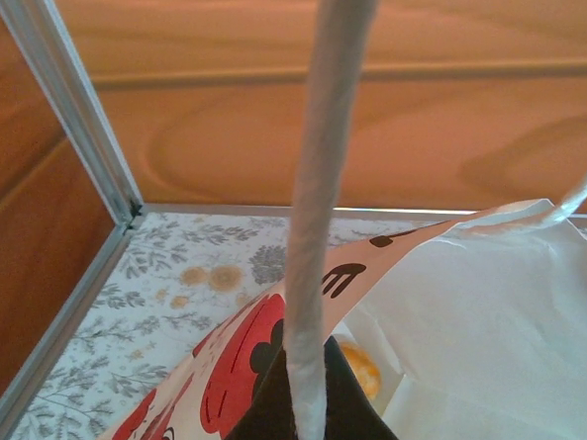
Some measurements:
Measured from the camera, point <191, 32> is forty-three centimetres away.
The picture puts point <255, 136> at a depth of fifty-one centimetres.
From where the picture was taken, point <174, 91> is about forty-eight centimetres away.
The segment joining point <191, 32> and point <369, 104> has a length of twenty-two centimetres.
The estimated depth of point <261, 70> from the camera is forty-five centimetres.
